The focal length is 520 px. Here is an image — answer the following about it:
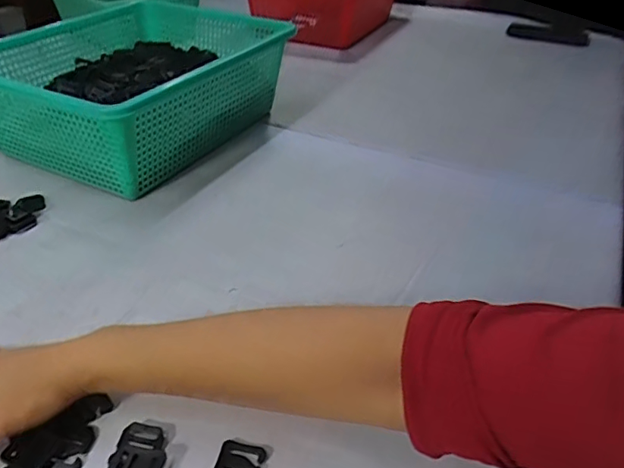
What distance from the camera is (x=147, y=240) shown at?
21.02 inches

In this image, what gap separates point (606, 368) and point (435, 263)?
342 millimetres

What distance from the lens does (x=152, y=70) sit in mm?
756

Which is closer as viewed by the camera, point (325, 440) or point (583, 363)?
point (583, 363)

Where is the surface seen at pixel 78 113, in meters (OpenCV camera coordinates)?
(-0.242, -0.125, 0.529)

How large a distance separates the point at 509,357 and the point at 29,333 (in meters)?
0.380

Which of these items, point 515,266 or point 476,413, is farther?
point 515,266

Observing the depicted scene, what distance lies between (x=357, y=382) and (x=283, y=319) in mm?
57

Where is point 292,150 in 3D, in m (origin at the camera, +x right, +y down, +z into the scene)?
(-0.027, -0.109, 0.683)

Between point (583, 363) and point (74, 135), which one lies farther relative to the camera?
point (74, 135)

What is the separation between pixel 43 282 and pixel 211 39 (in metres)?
0.512

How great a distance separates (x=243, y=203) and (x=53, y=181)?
0.243 meters

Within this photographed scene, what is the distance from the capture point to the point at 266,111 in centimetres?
78.3

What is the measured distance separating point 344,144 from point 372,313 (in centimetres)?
46.2

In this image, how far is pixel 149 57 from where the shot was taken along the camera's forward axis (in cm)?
78.0

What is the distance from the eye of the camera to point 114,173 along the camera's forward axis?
0.575 metres

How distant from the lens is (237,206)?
0.591 meters

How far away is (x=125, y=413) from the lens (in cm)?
36.1

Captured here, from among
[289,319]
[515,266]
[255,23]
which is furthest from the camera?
[255,23]

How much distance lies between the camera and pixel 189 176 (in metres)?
0.676

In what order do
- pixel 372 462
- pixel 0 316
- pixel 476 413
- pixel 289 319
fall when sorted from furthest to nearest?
1. pixel 0 316
2. pixel 372 462
3. pixel 289 319
4. pixel 476 413

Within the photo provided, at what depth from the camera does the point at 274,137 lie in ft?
2.454

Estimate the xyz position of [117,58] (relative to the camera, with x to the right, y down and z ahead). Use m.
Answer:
(-0.288, -0.259, 0.764)
